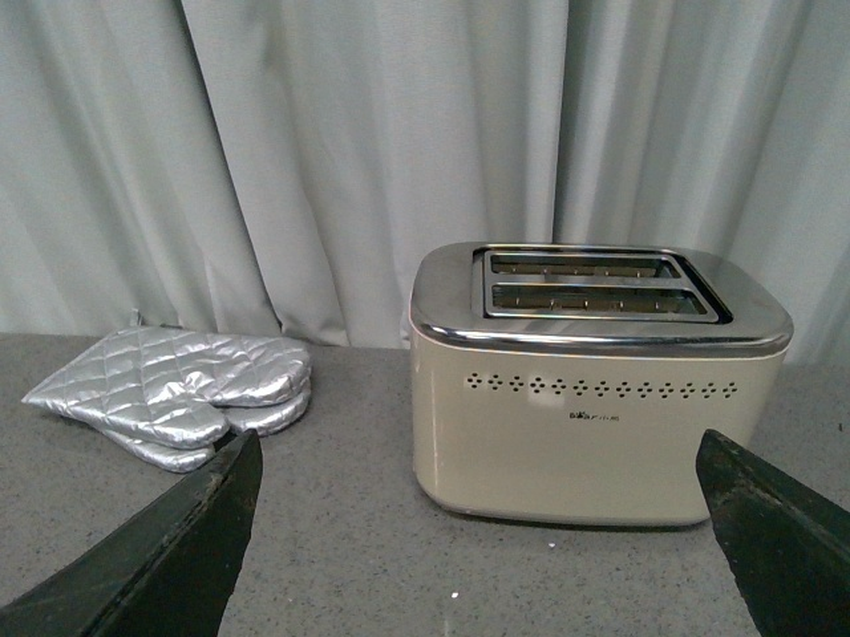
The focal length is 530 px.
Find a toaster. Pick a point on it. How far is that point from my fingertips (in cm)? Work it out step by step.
Where the fingertips would meet: pixel (467, 443), depth ≈ 10.0 cm
Toaster: pixel (574, 368), depth ≈ 32.5 cm
Forward = object depth - fingertip depth = 32.5 - 10.0 = 22.5 cm
Right of the fingertips ≈ 8.3 cm
Down from the fingertips ≈ 0.4 cm
Straight-line distance = √(forward² + right² + down²) = √(22.5² + 8.3² + 0.4²) = 24.0 cm
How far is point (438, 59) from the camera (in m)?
0.459
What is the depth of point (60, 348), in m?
0.637
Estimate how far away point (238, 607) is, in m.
0.359
